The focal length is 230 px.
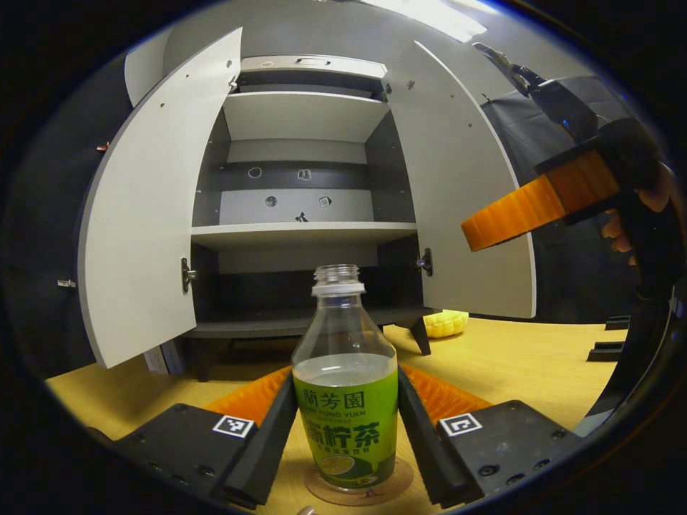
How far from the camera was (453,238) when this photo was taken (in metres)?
0.377

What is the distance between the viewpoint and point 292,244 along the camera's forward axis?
567mm

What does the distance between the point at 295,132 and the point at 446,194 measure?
58.7 centimetres

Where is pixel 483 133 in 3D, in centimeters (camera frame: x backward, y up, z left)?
(-26.5, 22.8, -22.4)

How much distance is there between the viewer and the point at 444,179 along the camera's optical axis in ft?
1.257

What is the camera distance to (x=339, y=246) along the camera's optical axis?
0.665m

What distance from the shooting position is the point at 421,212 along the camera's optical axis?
1.527 feet

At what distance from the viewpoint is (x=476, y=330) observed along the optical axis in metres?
0.582

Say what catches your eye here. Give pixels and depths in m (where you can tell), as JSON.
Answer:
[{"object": "table", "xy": [532, 365]}, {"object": "round brown coaster", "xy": [382, 492]}, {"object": "yellow corn cob", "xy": [445, 324], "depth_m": 0.561}, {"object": "clear bottle", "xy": [345, 400]}]

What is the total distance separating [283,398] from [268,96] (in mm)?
726

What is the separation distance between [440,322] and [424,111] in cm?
60.5

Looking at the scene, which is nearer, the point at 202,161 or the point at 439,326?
the point at 202,161

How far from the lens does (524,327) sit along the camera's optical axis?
0.504 metres

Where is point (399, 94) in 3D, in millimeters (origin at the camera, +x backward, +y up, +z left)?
(-463, 509, -152)

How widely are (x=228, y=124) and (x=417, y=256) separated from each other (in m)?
0.731

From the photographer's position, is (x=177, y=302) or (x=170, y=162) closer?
(x=170, y=162)

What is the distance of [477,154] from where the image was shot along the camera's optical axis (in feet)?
0.955
